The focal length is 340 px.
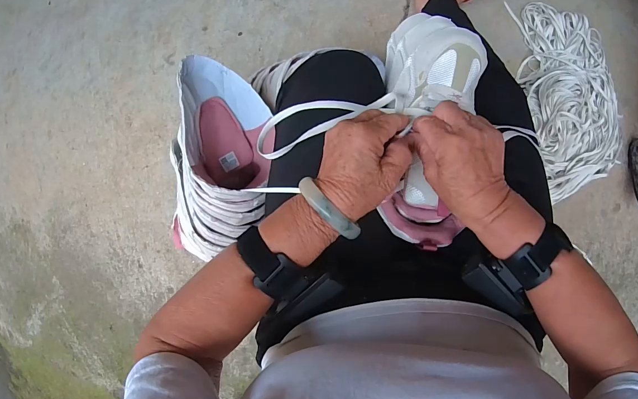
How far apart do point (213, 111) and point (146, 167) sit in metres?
0.408

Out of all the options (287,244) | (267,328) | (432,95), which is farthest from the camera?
(267,328)

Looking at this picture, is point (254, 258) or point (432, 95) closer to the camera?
point (254, 258)

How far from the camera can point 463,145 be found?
24.7cm

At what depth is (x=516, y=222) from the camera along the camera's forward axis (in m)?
0.247

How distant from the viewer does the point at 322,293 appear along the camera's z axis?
29.9cm

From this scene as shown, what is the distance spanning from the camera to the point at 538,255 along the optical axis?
0.231 meters

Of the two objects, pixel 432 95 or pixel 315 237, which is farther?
pixel 432 95

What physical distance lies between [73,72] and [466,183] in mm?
1074

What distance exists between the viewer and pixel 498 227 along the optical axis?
25.6cm

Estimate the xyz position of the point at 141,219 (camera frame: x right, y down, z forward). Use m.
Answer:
(-0.471, 0.037, 0.823)

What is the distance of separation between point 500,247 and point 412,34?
0.260m

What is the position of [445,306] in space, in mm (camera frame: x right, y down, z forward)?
(113, 93, 279)

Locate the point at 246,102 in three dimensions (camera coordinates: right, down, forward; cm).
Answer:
(-11.3, -15.4, 51.9)

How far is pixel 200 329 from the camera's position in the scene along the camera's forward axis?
24.8 cm

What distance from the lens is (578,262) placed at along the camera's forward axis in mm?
220

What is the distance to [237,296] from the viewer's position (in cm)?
25.6

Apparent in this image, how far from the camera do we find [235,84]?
0.506 meters

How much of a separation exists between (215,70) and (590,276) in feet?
1.753

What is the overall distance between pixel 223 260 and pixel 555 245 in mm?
273

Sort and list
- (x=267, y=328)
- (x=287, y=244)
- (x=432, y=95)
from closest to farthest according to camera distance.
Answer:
(x=287, y=244) → (x=432, y=95) → (x=267, y=328)

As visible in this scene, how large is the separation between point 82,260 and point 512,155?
1.111 metres
